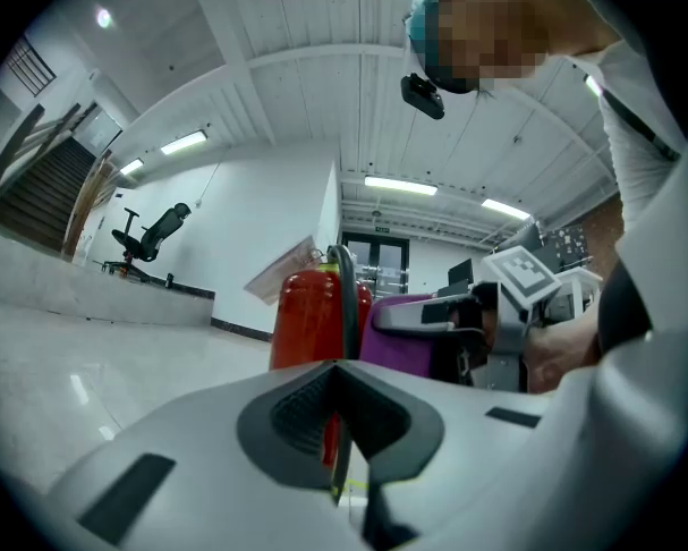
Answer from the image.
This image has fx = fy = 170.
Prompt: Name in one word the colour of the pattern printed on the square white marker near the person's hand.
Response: Grey

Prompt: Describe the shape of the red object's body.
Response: It is roughly cylindrical with a rounded top.

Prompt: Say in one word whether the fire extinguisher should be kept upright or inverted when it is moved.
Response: Upright

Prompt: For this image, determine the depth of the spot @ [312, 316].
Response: ~0.17 m

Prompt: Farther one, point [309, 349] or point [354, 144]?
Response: point [354, 144]

